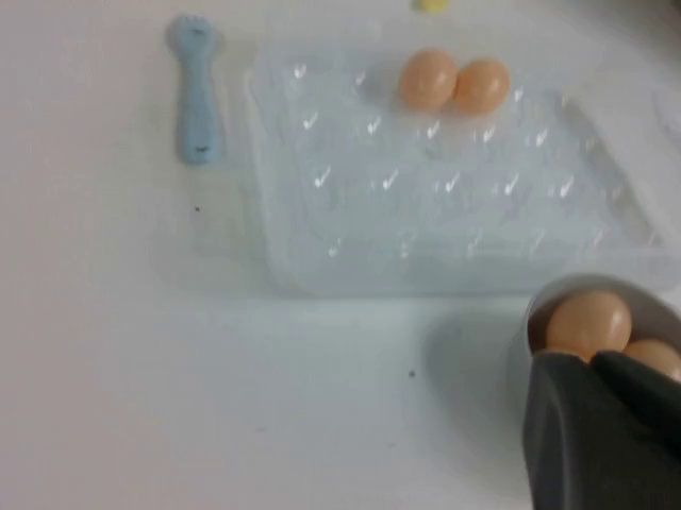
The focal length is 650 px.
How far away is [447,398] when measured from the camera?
0.360 metres

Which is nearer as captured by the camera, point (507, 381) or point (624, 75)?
point (507, 381)

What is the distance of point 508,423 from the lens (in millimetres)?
362

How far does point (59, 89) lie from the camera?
41.3 centimetres

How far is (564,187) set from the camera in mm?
487

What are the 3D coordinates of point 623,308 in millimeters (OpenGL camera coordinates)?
(158, -27, -369)

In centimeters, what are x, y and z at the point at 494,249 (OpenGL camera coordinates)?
(10.0, 0.8, -42.9)

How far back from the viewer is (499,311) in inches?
15.81

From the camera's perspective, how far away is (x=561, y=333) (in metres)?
0.372

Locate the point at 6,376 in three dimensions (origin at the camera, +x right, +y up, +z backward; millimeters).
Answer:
(-158, -54, -307)

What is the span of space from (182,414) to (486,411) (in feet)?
0.541

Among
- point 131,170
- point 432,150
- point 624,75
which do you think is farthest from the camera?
point 624,75

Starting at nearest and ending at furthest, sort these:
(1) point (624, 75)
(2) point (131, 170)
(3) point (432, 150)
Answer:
(2) point (131, 170)
(3) point (432, 150)
(1) point (624, 75)

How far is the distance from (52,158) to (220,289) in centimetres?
12.8

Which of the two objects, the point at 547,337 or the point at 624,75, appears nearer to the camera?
the point at 547,337

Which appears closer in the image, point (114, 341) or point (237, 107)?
point (114, 341)

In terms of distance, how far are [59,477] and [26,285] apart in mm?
102

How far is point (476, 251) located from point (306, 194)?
11.6 centimetres

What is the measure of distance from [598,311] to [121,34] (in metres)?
0.365

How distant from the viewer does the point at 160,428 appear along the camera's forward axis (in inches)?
12.23

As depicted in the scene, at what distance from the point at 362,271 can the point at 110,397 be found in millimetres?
156

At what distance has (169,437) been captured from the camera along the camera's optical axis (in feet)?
1.015

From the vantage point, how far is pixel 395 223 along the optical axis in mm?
419
